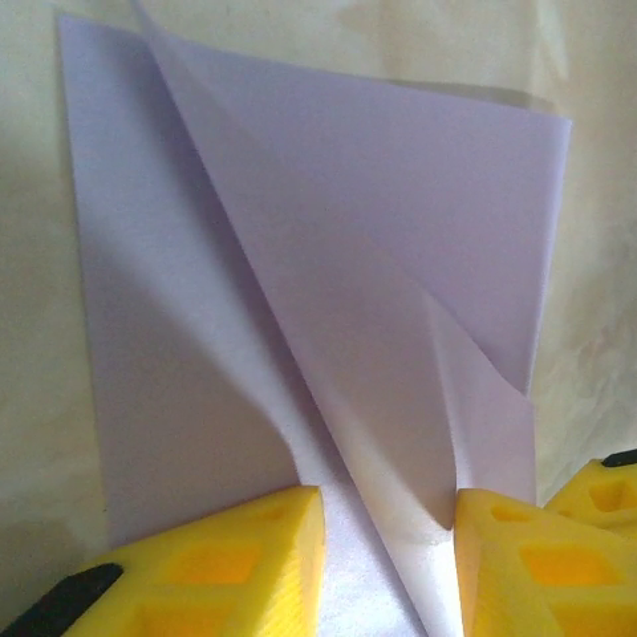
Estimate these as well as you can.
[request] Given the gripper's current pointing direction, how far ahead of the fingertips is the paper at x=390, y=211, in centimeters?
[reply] 2.1
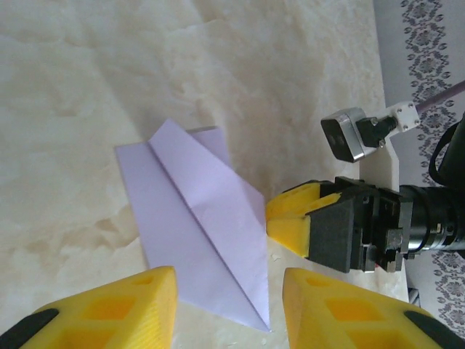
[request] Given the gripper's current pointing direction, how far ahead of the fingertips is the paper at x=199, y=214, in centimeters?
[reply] 11.3
